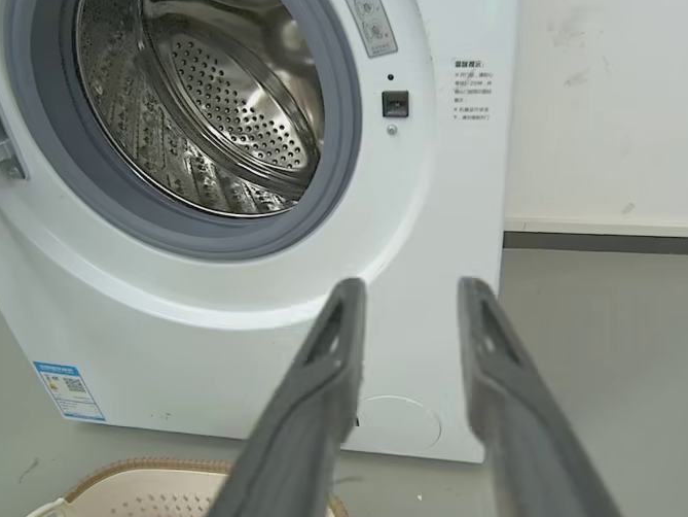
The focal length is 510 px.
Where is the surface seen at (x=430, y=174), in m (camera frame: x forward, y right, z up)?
(0.445, 0.075, 0.074)

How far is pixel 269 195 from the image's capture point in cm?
87.0

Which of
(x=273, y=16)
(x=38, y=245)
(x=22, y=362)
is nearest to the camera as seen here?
(x=38, y=245)

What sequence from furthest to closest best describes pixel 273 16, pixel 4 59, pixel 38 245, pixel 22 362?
pixel 22 362
pixel 273 16
pixel 38 245
pixel 4 59

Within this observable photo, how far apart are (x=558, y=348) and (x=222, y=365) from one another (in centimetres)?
55.5

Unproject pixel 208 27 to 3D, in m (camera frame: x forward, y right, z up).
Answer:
(0.829, -0.213, 0.363)

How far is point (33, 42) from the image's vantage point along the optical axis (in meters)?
0.501

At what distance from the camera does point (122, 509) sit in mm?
568

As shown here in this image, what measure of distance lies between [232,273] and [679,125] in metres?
0.860

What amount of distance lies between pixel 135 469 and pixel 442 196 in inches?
16.85

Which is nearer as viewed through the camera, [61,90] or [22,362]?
[61,90]

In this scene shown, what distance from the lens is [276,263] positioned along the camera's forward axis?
557 mm

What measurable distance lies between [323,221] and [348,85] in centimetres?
14.0

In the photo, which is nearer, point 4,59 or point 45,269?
point 4,59

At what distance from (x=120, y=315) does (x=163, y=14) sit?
498 mm

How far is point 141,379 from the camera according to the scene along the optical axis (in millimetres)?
692

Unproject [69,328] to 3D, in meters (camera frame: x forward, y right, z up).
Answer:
(0.667, -0.340, -0.087)

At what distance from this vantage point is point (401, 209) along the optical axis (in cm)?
48.3

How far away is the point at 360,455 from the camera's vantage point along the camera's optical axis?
708 millimetres

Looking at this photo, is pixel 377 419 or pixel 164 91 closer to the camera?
pixel 377 419

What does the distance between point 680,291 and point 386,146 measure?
31.18 inches

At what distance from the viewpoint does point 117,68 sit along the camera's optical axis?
2.623ft

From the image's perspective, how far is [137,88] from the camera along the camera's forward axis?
2.787 ft
